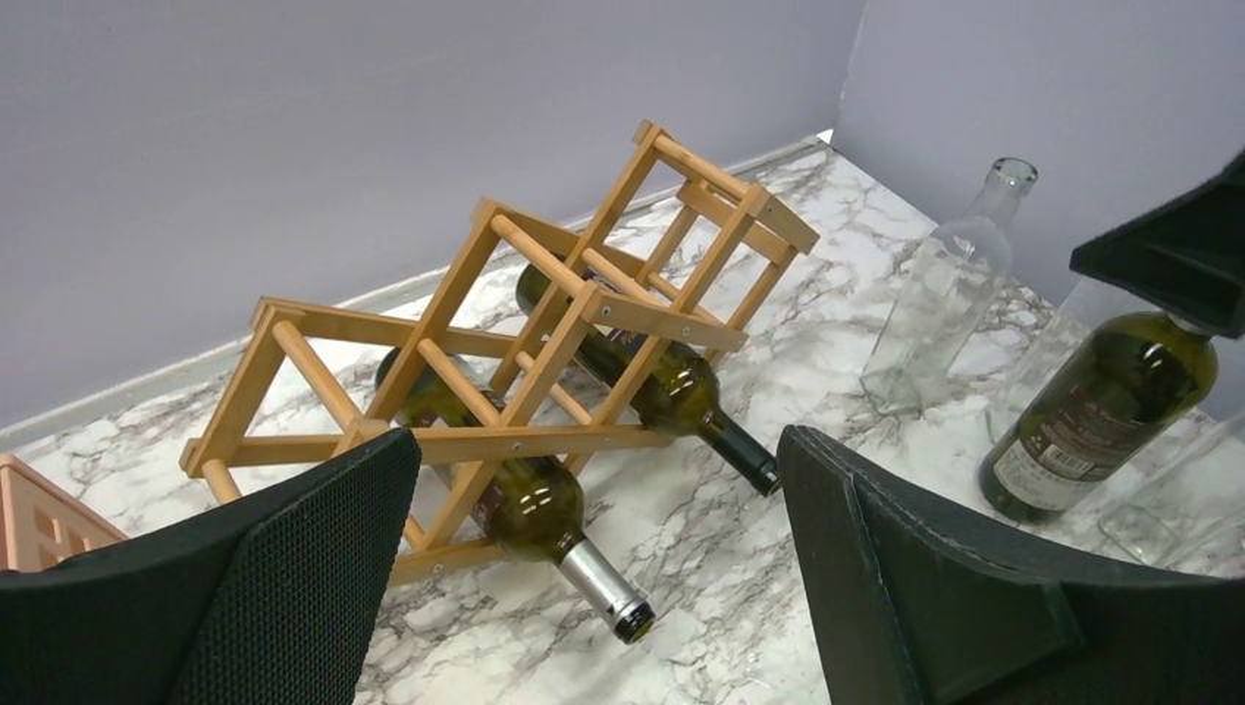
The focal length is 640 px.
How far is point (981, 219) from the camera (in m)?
0.47
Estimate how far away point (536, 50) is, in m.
0.62
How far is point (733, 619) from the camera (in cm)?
48.8
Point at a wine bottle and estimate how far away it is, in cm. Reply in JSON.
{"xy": [676, 404], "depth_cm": 50.2}
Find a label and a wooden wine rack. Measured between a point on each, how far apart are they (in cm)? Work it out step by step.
Label: at (1056, 463), depth: about 47.3 cm
Wooden wine rack: at (662, 315), depth: about 43.2 cm
Gap in the image plane: about 31.7 cm
Depth gap = 47.3 - 43.2 = 4.1 cm
Distance = sqrt(gap in the image plane^2 + depth gap^2) = sqrt(31.7^2 + 4.1^2) = 32.0 cm
